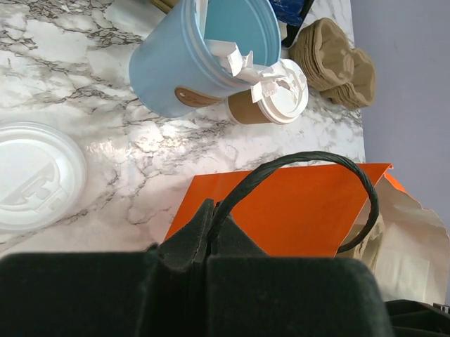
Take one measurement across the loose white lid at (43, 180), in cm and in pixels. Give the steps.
True size: about 9.1 cm
Opposite edges: (43, 125), (43, 227)
Apparent size = 227 - 125 = 102 px
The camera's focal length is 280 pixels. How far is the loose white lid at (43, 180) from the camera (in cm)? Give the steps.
Depth = focal length * true size / apparent size = 280 * 9.1 / 102 = 25.0 cm
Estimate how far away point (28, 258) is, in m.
0.03
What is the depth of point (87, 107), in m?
0.31
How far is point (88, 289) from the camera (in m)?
0.03
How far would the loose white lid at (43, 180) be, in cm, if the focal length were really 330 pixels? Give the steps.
Depth = focal length * true size / apparent size = 330 * 9.1 / 102 = 29.4 cm
